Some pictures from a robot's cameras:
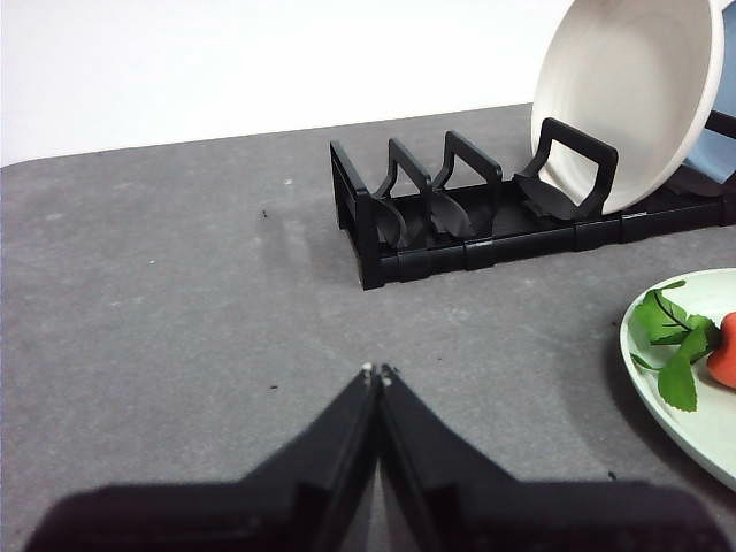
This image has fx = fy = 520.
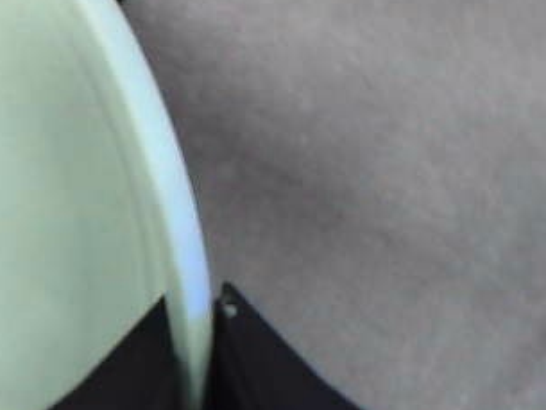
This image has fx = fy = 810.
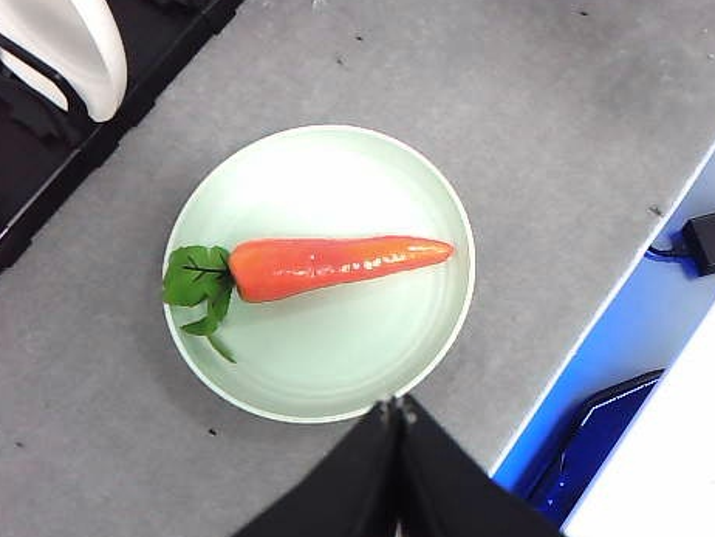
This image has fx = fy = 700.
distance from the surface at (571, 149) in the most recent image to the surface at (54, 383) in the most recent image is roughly thirty-eight centimetres
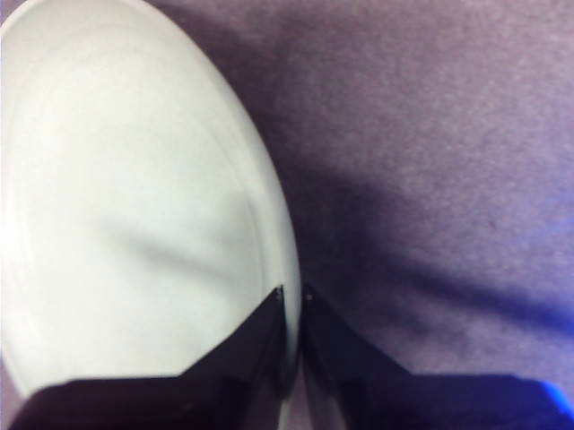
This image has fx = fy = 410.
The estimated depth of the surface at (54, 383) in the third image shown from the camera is forty-seven centimetres.
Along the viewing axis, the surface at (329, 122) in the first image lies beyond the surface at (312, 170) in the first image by sixteen centimetres.
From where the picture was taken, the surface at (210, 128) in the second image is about forty-two centimetres away.
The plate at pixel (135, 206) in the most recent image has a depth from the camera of eighteen centimetres.
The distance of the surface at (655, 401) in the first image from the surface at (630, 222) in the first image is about twenty-one centimetres.
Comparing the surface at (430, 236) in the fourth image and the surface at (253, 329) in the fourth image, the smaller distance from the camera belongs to the surface at (253, 329) in the fourth image.
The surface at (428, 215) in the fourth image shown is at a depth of fourteen centimetres.
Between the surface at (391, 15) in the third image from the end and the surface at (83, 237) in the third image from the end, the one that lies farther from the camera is the surface at (391, 15) in the third image from the end.
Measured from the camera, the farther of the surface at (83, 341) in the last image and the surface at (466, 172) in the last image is the surface at (83, 341) in the last image.
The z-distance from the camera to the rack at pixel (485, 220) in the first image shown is forty-five centimetres.
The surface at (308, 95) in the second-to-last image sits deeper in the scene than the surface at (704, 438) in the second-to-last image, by sixteen centimetres.
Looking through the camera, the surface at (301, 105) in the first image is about seventy-four centimetres away.
